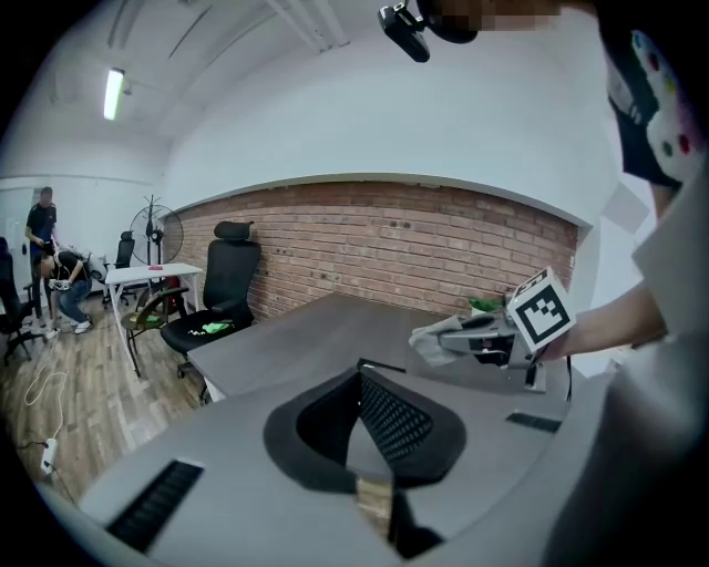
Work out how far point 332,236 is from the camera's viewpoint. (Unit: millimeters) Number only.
1008
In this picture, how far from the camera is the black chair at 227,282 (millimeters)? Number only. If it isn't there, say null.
1096
